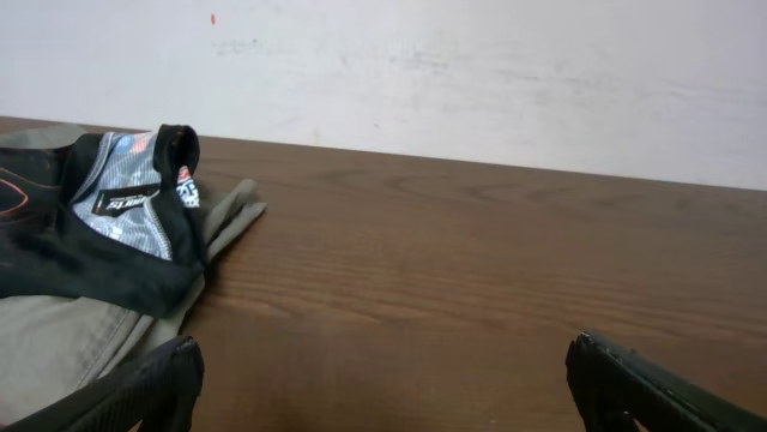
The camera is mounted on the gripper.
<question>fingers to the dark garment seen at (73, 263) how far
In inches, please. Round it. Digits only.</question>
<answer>9</answer>
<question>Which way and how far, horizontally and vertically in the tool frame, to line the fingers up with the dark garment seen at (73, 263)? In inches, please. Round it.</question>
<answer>left by 8 / down by 2</answer>
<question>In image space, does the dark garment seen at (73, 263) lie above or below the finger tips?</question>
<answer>above</answer>
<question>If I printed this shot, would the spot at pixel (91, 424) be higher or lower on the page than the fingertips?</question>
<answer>lower</answer>
